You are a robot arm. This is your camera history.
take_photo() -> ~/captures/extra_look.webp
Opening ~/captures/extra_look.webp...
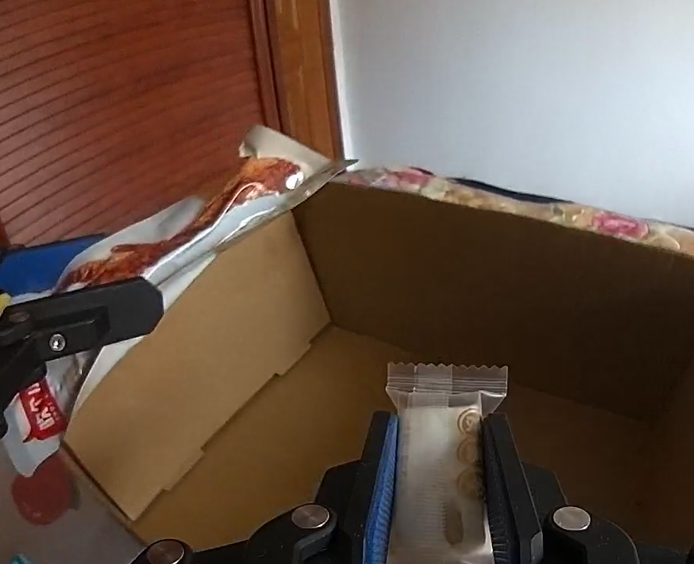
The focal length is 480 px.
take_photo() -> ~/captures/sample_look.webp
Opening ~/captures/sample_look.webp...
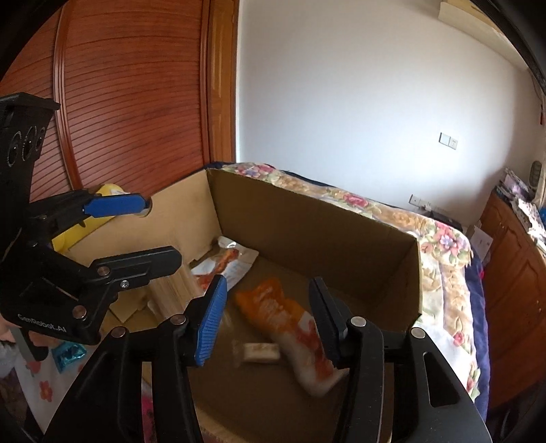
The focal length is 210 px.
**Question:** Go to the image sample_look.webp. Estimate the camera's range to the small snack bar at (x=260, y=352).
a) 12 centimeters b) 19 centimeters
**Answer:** b

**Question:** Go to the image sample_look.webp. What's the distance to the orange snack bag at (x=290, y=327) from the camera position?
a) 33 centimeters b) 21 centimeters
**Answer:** b

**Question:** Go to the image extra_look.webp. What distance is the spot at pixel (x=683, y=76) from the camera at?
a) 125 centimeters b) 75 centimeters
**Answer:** a

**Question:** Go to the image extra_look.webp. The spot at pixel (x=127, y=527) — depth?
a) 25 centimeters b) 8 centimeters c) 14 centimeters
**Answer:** a

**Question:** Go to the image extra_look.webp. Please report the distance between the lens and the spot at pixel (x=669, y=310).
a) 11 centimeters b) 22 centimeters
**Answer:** b

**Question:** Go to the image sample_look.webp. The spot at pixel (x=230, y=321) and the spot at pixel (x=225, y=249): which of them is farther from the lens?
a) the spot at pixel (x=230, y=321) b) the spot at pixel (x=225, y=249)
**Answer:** b

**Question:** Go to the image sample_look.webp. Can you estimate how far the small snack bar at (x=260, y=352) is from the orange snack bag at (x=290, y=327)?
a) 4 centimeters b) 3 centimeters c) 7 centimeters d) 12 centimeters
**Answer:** a

